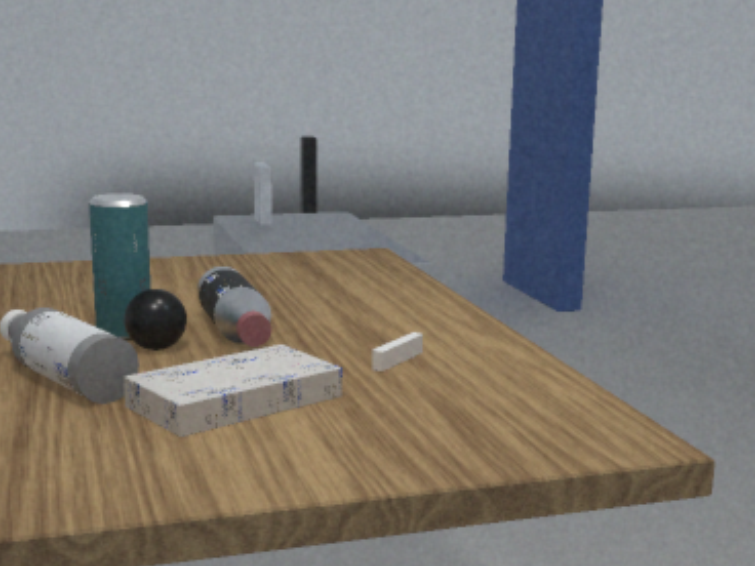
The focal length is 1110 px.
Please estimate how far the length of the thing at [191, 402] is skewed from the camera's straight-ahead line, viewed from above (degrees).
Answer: 50
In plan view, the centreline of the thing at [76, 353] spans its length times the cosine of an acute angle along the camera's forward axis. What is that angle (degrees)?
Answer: 42
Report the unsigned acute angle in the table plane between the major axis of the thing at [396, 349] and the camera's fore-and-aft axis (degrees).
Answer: 32
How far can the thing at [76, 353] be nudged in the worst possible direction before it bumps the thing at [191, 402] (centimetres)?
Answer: 1.6
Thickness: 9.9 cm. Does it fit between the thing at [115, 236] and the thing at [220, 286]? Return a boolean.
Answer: false
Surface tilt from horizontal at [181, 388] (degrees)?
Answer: 0
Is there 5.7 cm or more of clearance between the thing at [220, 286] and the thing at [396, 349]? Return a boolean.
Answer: true
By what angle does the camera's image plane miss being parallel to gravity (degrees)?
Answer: 13
